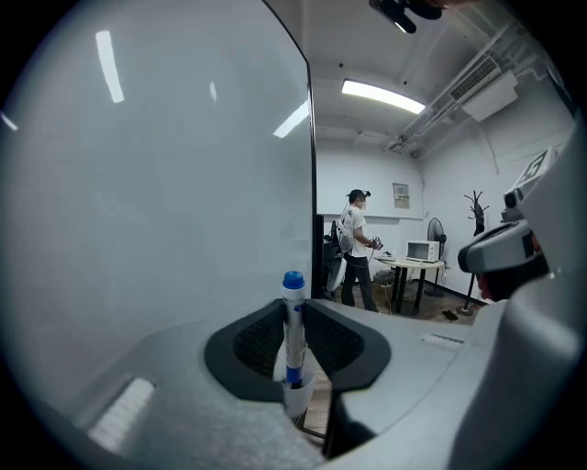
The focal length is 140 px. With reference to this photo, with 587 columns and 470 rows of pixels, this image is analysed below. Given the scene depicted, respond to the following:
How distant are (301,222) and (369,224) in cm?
286.2

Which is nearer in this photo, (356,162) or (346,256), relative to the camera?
(346,256)

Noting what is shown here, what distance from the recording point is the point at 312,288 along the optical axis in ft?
1.042

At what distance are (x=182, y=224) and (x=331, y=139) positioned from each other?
11.051 feet

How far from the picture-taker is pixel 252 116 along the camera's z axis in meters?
0.136

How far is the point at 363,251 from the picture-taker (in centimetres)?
151.6

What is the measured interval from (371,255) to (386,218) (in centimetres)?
106.0

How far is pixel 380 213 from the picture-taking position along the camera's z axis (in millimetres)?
2644

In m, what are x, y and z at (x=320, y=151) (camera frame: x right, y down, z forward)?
(0.575, -1.712, 2.639)

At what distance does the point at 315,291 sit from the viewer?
0.323 metres

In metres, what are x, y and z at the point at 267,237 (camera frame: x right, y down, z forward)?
(-0.033, 0.005, 0.172)

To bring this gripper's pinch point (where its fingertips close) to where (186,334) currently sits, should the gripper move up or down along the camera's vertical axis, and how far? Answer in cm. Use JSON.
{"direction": "down", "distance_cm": 2.6}

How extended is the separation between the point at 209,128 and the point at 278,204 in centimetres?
12.4

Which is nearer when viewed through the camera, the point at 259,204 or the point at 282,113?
the point at 259,204

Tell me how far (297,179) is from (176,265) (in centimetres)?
22.5

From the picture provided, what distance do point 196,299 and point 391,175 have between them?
11.981ft

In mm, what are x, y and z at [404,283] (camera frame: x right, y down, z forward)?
(1522, 682, 1526)

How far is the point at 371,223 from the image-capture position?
265.4cm

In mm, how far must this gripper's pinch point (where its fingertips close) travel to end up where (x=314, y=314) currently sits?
22

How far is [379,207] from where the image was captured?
2.639 m

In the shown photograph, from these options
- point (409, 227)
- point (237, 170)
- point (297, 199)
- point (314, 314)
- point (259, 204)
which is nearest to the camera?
point (314, 314)

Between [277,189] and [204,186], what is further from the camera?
[277,189]

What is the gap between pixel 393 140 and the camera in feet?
7.236

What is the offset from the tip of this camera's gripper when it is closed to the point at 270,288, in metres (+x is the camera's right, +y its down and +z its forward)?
(-0.039, 0.021, 0.067)

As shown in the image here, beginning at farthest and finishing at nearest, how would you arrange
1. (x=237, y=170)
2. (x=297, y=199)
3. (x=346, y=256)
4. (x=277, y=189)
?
(x=346, y=256)
(x=297, y=199)
(x=277, y=189)
(x=237, y=170)

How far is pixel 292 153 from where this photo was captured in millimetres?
226

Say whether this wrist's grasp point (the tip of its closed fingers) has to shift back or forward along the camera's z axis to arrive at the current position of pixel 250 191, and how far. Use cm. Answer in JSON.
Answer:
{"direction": "forward", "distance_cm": 3.5}
